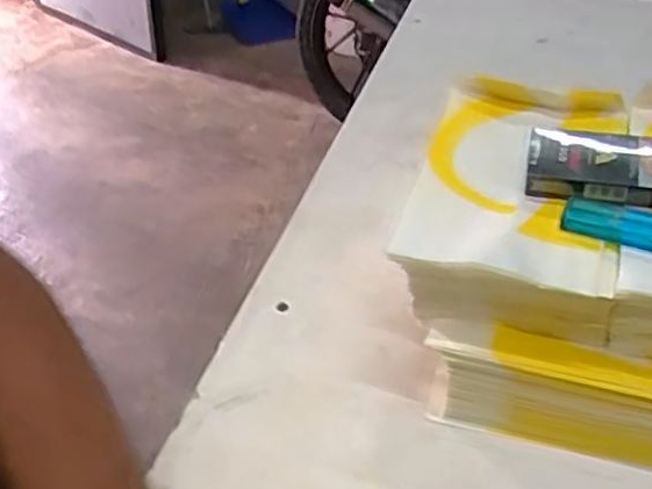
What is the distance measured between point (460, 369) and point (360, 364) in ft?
0.25

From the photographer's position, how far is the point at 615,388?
1.330 feet

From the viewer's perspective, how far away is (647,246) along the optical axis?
0.42 metres

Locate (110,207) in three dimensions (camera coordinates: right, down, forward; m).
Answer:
(-0.534, -0.092, 1.927)

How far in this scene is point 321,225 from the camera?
2.024 ft

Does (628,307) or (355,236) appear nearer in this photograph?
(628,307)

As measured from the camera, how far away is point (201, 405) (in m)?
0.45

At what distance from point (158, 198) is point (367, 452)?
5.084 feet

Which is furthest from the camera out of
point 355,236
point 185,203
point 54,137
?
point 54,137

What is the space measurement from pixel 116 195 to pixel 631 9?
1.27 metres

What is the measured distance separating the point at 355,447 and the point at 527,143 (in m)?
0.23

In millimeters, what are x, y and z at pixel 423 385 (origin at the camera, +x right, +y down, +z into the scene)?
(60, 87, 467)

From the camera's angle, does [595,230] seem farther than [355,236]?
No

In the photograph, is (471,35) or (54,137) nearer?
(471,35)

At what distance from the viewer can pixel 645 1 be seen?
1.23 m

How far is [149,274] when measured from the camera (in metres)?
1.70

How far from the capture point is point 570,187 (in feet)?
1.48

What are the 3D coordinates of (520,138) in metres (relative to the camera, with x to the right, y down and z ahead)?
(0.127, -0.069, 0.495)

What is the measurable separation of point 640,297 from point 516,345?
0.09 m

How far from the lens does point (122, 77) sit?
2.80 m

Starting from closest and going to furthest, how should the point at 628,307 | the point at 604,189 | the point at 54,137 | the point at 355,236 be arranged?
the point at 628,307 < the point at 604,189 < the point at 355,236 < the point at 54,137

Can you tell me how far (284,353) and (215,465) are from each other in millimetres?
96

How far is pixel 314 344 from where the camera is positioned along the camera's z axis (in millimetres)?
494
